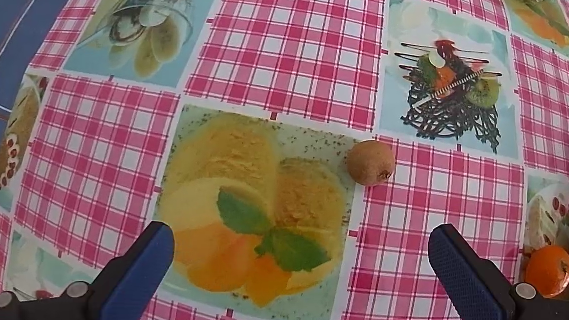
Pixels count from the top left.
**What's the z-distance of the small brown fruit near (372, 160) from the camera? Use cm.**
15.7 centimetres

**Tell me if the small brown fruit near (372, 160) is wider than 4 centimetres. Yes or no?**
No

